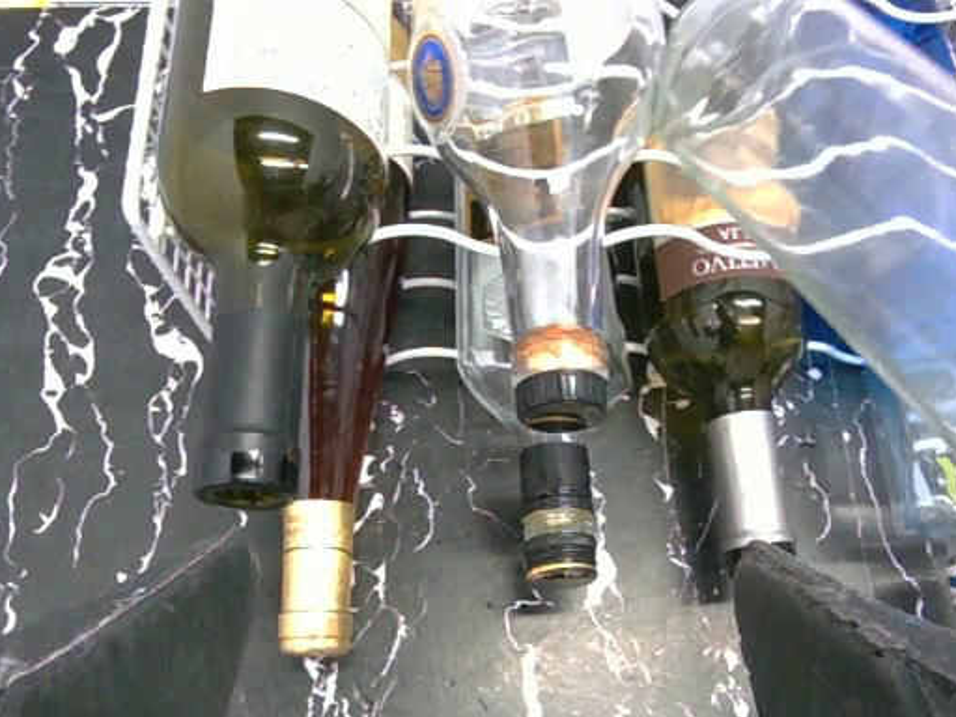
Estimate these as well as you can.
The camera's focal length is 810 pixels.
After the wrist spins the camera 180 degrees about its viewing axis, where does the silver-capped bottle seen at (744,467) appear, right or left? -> left
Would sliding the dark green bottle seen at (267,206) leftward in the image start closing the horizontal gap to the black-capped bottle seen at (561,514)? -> no
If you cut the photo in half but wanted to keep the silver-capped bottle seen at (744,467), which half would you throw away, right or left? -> left
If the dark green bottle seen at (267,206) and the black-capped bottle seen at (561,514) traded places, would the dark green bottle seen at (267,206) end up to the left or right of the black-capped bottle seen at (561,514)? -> right
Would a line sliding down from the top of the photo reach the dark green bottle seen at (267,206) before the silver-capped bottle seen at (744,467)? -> yes
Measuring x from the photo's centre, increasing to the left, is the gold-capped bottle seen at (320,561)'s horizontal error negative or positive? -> positive
